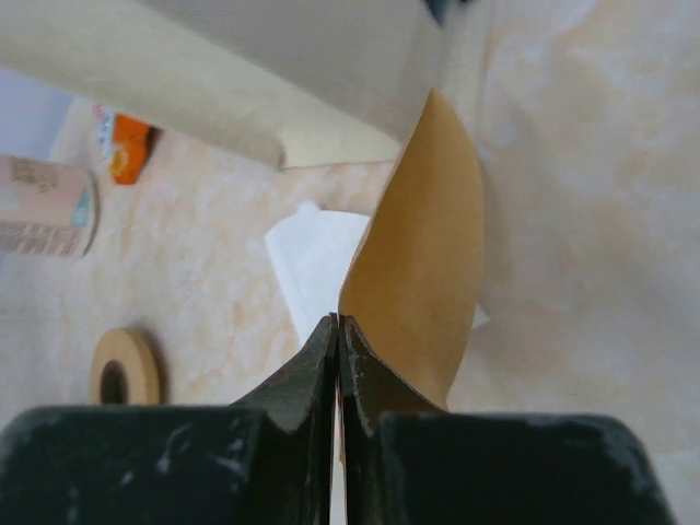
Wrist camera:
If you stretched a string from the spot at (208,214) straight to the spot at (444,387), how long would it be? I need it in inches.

9.8 inches

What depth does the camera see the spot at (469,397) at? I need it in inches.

8.1 inches

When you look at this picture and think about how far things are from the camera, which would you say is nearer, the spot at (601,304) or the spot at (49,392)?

the spot at (601,304)

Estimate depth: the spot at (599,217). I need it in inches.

6.9 inches

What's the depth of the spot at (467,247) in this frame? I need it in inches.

7.4 inches

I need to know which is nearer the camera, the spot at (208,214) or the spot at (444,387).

the spot at (444,387)

